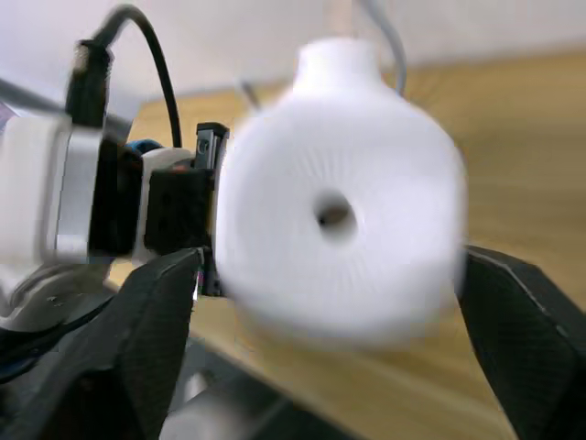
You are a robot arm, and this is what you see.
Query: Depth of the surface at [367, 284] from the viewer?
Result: Approximately 81 millimeters
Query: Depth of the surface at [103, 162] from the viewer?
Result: Approximately 117 millimeters
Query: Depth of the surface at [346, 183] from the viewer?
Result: Approximately 81 millimeters
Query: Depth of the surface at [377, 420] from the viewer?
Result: Approximately 226 millimeters
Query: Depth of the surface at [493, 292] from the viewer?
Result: Approximately 78 millimeters
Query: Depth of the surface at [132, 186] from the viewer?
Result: Approximately 140 millimeters
